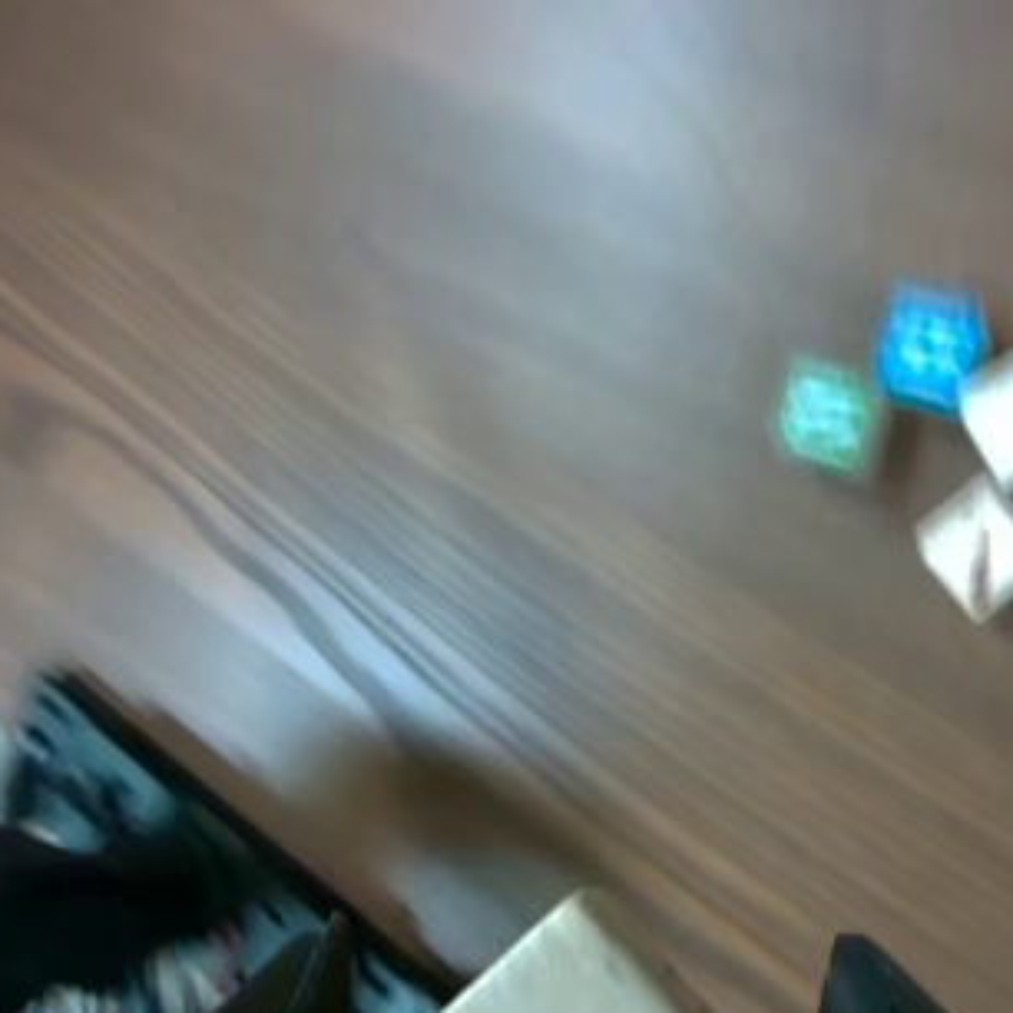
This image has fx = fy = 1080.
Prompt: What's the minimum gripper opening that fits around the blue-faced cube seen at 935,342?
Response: approx. 0.032 m

